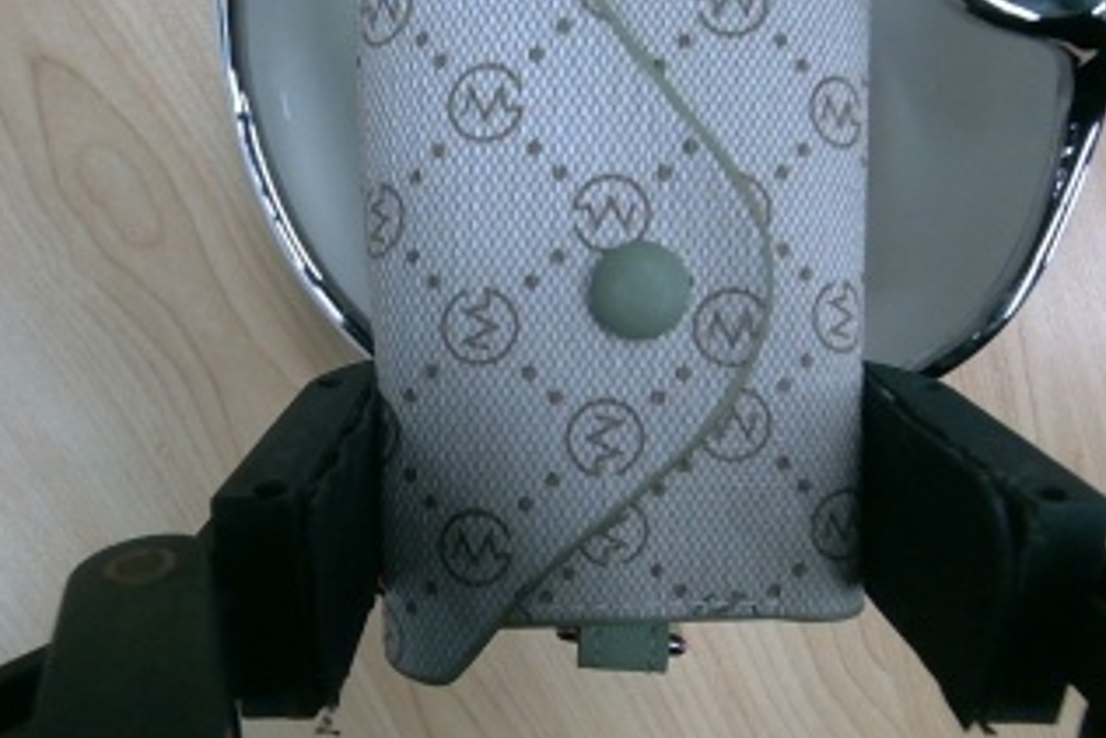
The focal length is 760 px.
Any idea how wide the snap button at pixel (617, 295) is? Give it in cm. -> Approximately 1.1 centimeters.
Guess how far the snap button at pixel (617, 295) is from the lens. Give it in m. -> I'd estimate 0.079 meters.
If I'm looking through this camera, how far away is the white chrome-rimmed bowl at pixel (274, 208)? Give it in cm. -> I'd say 11.8 centimeters.
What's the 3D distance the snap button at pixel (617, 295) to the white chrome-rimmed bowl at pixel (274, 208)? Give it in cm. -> It's about 6.5 centimeters.
